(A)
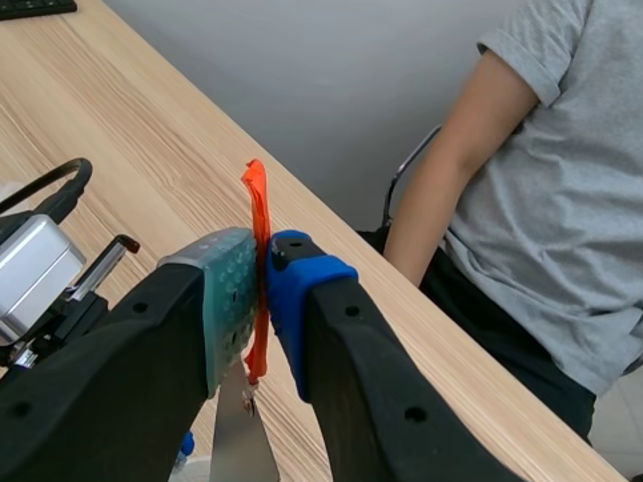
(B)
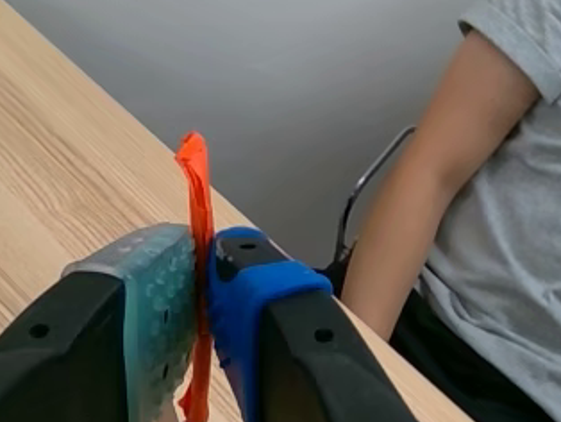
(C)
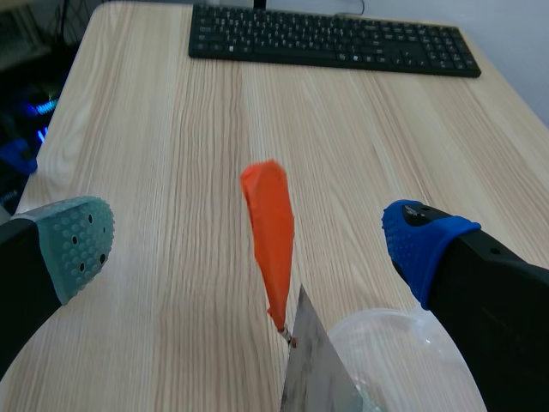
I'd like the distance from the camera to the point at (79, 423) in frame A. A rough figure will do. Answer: 66 millimeters
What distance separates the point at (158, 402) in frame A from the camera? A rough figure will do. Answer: 87 millimeters
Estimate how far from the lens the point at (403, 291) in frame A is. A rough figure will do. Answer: 553 millimeters
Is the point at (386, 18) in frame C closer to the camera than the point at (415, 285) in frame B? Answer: yes
